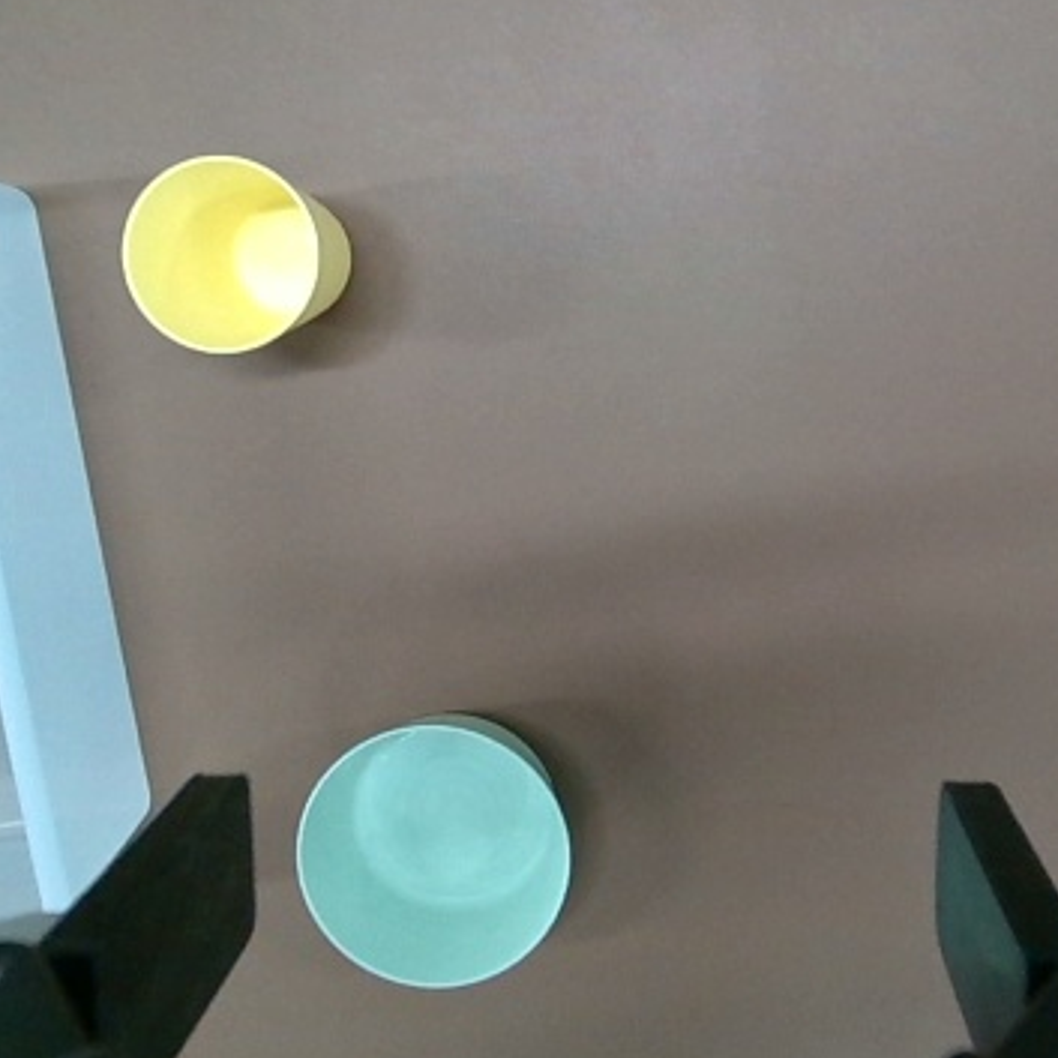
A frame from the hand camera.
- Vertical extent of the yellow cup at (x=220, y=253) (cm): 6.4
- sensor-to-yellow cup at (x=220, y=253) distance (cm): 50.4
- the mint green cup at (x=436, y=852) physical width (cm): 11.6
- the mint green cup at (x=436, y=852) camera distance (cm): 54.0
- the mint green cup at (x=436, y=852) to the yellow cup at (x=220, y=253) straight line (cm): 29.2
